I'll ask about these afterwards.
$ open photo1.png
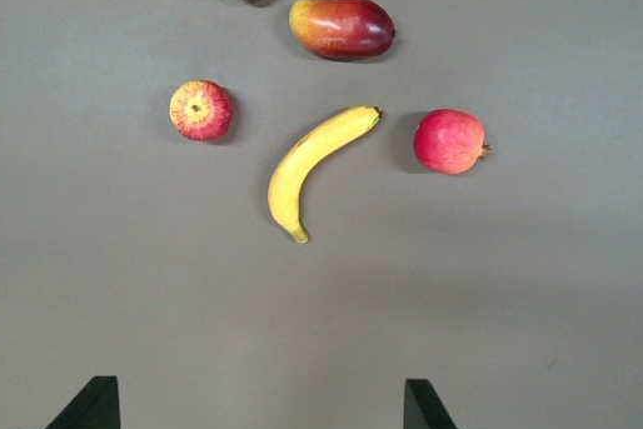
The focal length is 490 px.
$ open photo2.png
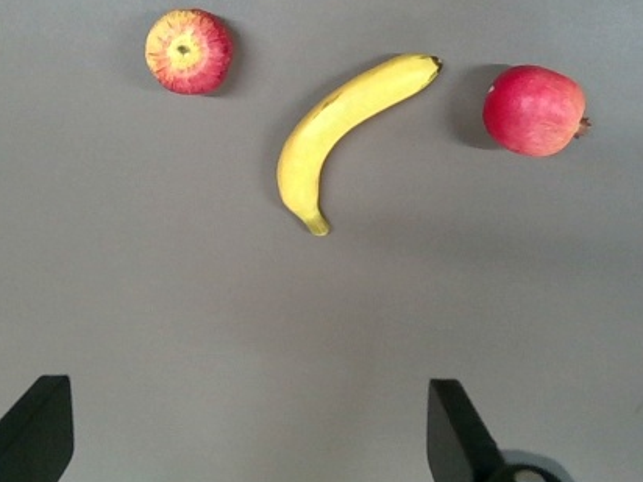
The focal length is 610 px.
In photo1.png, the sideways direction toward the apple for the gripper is left.
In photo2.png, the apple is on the left.
